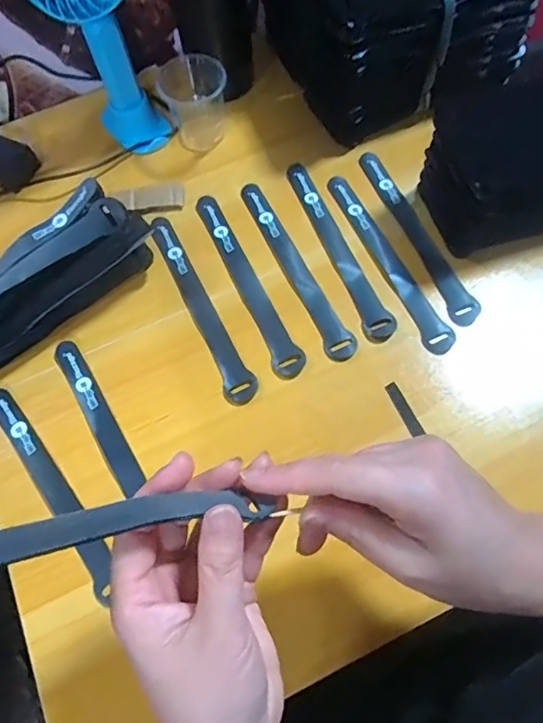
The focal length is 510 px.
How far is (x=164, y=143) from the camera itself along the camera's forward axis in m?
0.55

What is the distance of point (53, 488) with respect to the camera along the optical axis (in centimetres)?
40.0

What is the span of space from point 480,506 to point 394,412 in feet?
0.60

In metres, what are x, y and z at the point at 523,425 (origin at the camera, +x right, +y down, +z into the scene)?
(0.200, 0.051, 0.404)

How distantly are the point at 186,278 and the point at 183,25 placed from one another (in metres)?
0.28

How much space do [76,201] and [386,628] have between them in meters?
0.40

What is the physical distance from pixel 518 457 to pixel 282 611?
21.7 cm

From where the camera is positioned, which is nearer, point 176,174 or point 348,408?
point 348,408

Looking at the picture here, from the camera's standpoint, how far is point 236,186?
0.51 meters

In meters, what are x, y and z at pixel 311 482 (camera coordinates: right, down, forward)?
(0.018, 0.054, 0.225)

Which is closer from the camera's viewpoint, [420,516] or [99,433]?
[420,516]

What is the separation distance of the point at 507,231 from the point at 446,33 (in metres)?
0.19

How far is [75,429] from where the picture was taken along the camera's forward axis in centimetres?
41.8

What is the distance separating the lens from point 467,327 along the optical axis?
1.423ft

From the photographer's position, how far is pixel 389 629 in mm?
345

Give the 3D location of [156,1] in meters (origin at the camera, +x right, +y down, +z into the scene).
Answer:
(-0.130, -0.405, 0.573)

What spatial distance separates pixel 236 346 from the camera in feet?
1.43

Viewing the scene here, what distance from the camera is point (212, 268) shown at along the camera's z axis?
47.4cm

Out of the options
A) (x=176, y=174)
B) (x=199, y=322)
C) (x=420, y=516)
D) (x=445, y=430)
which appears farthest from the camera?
(x=176, y=174)

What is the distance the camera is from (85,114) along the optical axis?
620 mm

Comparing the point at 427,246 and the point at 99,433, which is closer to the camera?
the point at 99,433

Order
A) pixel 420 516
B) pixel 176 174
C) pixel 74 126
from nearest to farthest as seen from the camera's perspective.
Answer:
pixel 420 516 → pixel 176 174 → pixel 74 126

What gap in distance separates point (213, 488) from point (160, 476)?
0.085 ft
